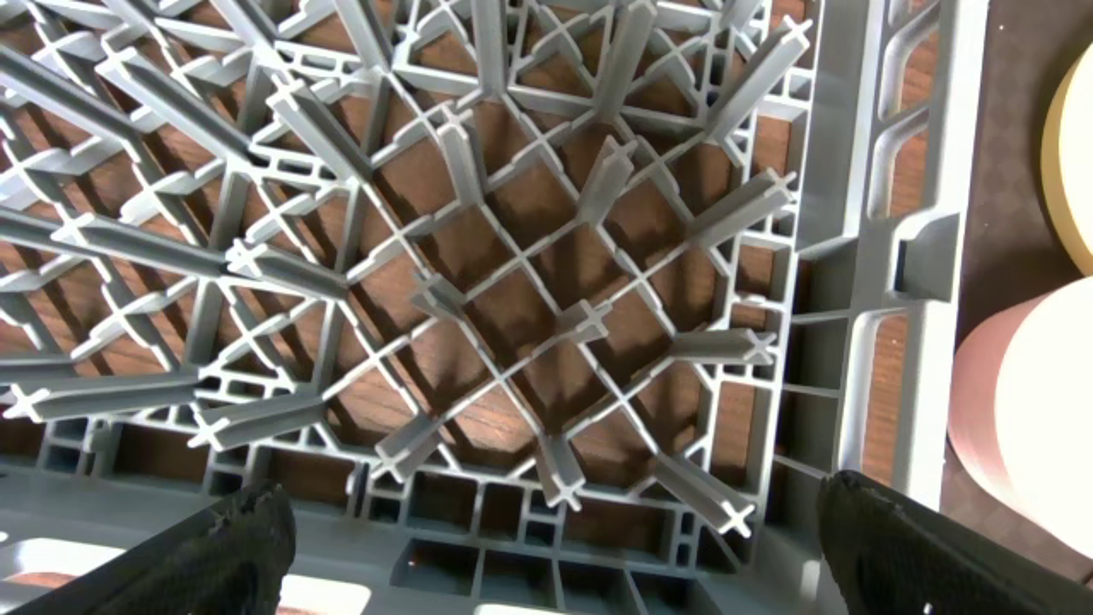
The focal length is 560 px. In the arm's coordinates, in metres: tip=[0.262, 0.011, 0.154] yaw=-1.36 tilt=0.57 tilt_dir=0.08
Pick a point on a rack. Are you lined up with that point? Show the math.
Rack: at (511, 257)
Going straight down, the gripper lands at: (519, 418)
Offset right in the picture ≈ -0.005 m
Offset up in the picture ≈ 0.076 m
Picture right, in the arm's axes = (cos(yaw), sin(yaw)) = (cos(-1.36), sin(-1.36)) = (0.209, -0.978)
Picture up, in the arm's axes = (-sin(yaw), cos(yaw)) = (0.978, 0.209)
Move = offset right × picture right + offset up × picture up = -0.005 × (0.209, -0.978) + 0.076 × (0.978, 0.209) = (0.073, 0.021) m
Goal = tip + move = (0.262, 0.011) + (0.073, 0.021) = (0.335, 0.032) m
Length of the move = √(0.073² + 0.021²) = 0.076 m
Lined up (within 0.02 m)? 0.076 ≥ 0.02, so no
